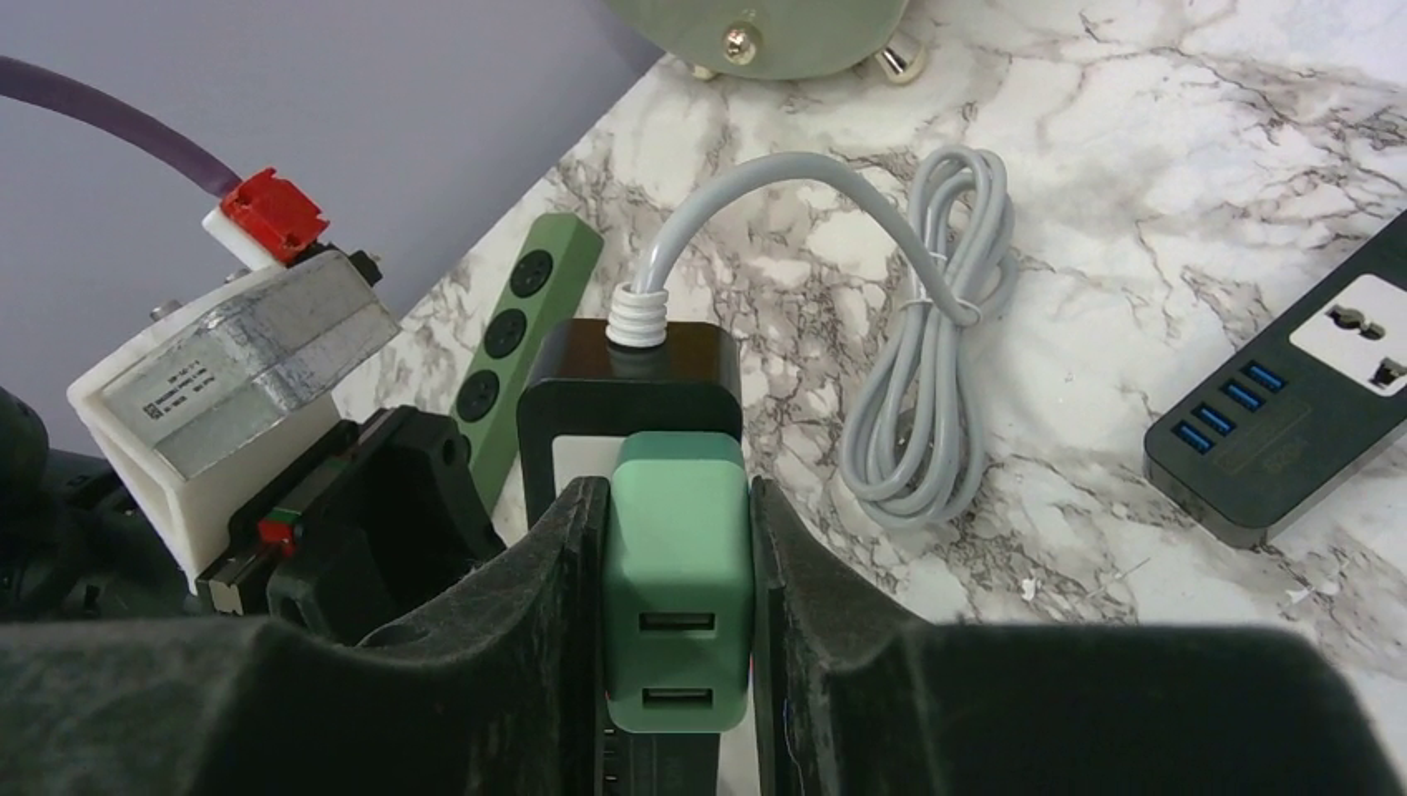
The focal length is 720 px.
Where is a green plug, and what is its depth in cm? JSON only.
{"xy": [676, 587], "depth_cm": 11.4}
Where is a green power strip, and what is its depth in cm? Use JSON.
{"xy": [559, 256], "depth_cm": 47.8}
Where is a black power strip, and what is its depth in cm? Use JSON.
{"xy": [1296, 410], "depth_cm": 24.1}
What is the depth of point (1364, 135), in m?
0.29
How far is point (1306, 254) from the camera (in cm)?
28.4
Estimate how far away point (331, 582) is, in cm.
16.0
